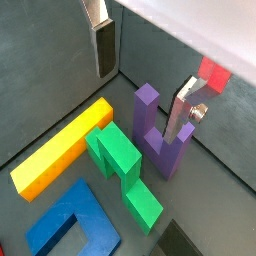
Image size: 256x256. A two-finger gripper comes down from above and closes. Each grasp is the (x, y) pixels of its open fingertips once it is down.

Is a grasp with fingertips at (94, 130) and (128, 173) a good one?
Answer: No

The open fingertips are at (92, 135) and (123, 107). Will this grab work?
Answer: No

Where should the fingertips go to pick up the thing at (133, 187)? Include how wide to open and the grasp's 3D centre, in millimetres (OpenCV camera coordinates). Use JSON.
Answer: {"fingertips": [[101, 182], [140, 147]], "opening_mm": 73, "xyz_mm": [-4, 39, 235]}

